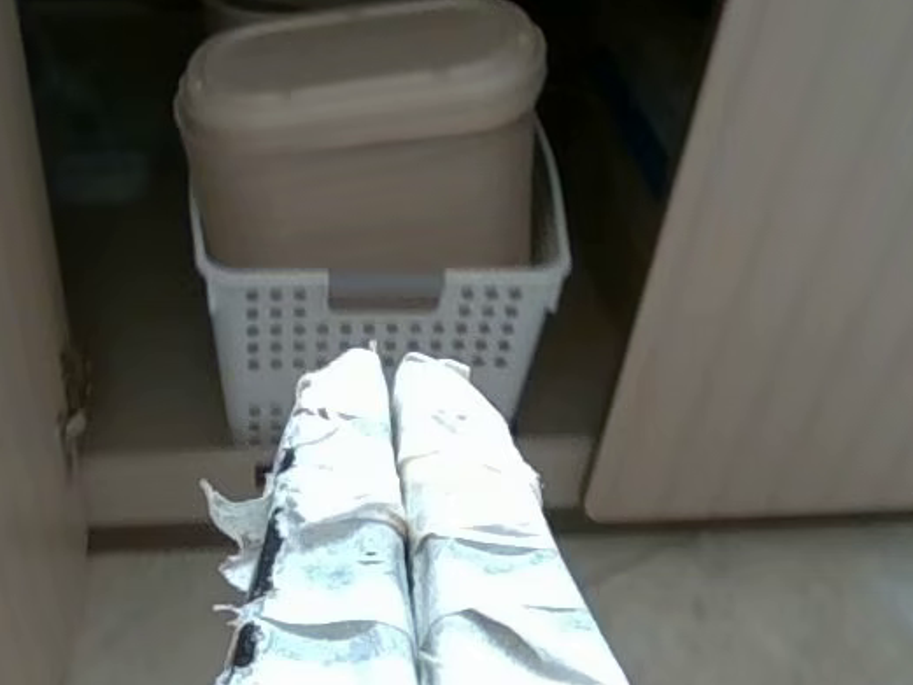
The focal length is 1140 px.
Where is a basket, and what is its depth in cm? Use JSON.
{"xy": [295, 316], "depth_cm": 79.4}
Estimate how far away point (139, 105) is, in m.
1.210
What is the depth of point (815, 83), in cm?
65.0
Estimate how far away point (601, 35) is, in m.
1.032
